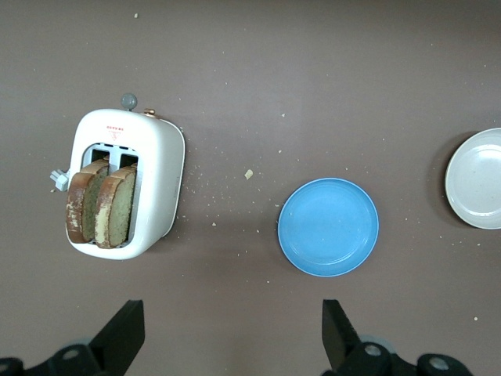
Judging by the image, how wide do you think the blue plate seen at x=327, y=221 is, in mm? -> 198mm
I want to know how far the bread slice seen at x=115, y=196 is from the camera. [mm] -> 385mm
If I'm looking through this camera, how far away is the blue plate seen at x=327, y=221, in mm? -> 609mm
